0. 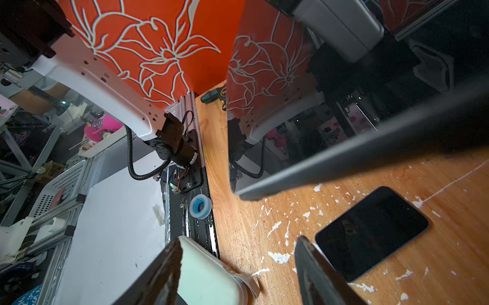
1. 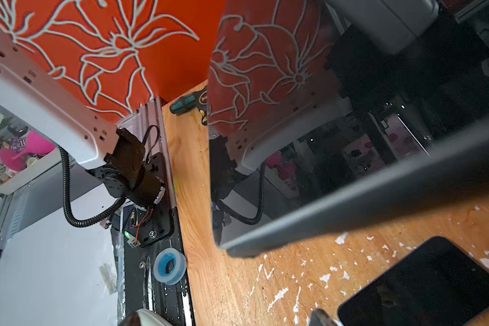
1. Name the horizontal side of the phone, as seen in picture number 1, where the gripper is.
left
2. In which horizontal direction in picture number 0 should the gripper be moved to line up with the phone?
right
